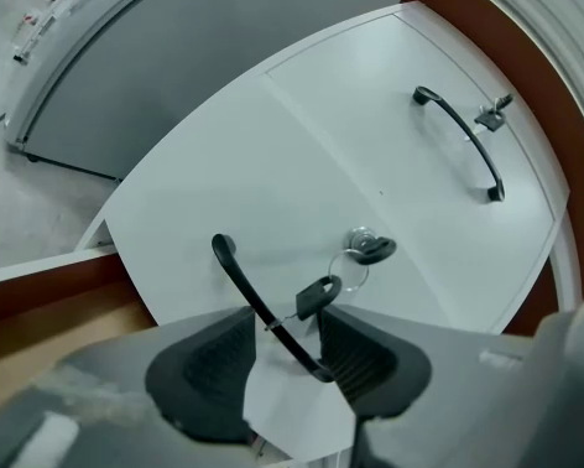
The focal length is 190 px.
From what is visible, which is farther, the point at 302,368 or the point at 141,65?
the point at 141,65

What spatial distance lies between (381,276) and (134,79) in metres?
0.552

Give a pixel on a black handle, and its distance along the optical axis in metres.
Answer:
(255,299), 0.123 metres

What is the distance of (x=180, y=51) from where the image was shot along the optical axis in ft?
0.849

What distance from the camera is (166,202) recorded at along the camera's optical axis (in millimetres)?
124

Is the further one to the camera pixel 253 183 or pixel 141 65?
pixel 141 65

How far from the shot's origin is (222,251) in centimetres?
12.2

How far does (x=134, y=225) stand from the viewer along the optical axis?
5.00 inches

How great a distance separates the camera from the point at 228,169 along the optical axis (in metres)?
0.121

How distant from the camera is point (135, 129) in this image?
13.36 inches

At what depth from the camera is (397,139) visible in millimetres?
113

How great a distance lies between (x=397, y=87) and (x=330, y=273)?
5.98 inches

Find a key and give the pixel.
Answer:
(369, 250)

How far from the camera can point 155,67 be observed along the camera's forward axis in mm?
255

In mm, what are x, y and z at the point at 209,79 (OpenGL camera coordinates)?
(-212, 393, -360)

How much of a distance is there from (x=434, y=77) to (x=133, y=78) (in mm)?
530

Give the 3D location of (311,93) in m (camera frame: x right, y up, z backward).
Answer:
(0.015, 0.104, -0.115)

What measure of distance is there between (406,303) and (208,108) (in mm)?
206
